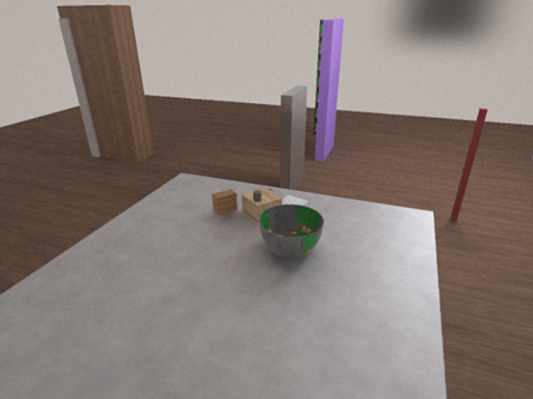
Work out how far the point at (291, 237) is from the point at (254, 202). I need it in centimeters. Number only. 24.9
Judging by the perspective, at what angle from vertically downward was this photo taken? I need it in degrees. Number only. 63
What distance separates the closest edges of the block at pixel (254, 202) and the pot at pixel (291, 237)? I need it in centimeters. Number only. 6.4
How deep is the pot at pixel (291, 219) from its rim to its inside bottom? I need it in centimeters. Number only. 7.3
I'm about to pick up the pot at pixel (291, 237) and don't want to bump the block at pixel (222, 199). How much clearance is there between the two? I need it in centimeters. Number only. 17.0
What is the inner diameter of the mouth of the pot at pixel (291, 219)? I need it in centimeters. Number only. 17.3
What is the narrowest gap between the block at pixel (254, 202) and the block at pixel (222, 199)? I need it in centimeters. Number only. 1.6
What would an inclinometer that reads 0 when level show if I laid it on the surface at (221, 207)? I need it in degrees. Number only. 89
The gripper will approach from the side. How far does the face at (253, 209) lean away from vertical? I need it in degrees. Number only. 0
